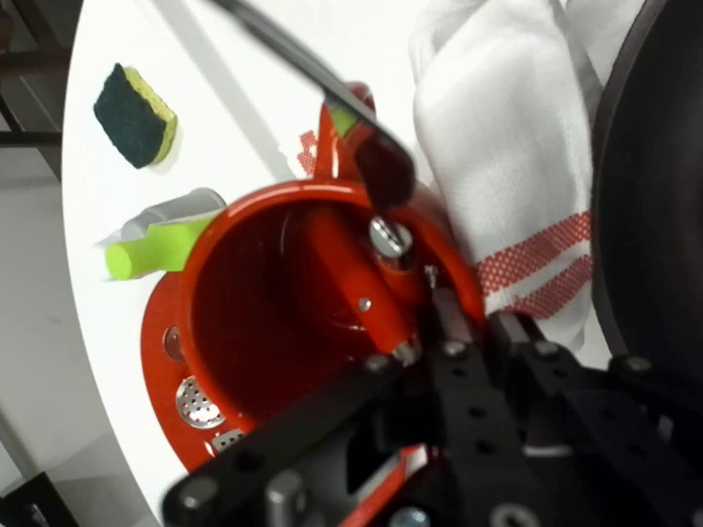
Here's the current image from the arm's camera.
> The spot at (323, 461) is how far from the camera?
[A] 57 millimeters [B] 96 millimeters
[B] 96 millimeters
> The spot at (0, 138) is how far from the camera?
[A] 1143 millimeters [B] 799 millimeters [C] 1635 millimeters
[A] 1143 millimeters
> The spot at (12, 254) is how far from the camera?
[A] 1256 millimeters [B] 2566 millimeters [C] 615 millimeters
[A] 1256 millimeters
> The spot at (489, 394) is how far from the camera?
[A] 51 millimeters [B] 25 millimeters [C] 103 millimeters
[C] 103 millimeters
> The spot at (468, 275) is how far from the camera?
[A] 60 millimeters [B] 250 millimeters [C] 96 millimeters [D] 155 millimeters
[D] 155 millimeters
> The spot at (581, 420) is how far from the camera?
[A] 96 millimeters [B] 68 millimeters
[A] 96 millimeters
